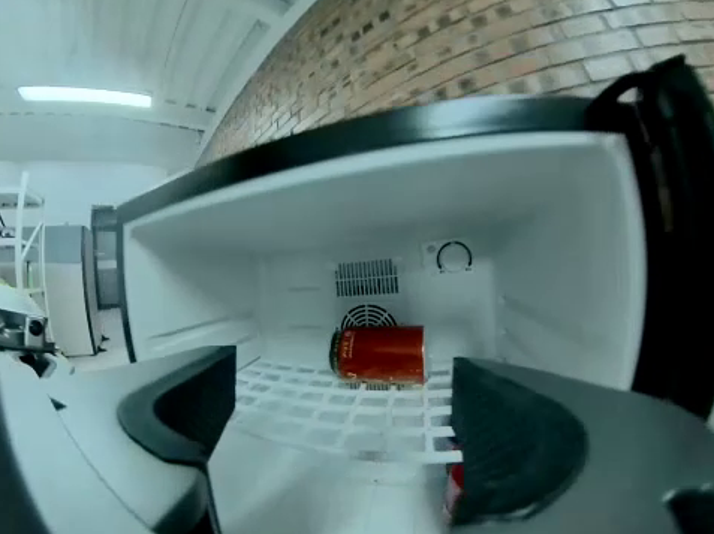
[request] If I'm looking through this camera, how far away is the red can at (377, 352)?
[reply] Roughly 233 millimeters from the viewpoint.
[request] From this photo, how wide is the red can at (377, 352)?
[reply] 63 millimeters wide.
